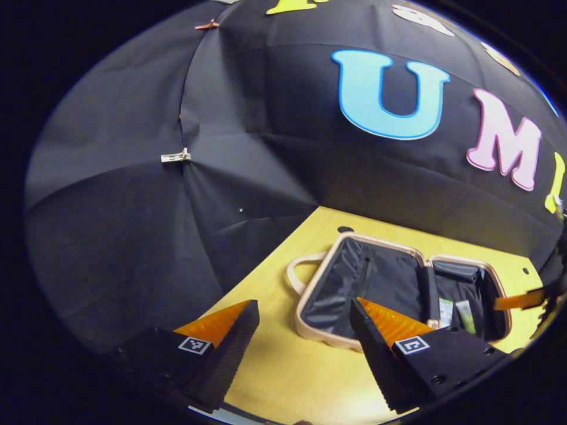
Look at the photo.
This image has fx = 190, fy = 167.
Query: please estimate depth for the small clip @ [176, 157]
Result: Approximately 462 mm
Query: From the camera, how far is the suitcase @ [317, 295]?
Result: Approximately 287 mm
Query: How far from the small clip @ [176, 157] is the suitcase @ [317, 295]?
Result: Approximately 529 mm
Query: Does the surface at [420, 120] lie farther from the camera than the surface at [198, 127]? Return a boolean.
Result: False
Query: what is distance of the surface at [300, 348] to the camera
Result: Approximately 234 mm
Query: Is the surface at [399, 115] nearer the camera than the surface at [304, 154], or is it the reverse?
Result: The surface at [399, 115]
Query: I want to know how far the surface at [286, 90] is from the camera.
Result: Approximately 451 mm
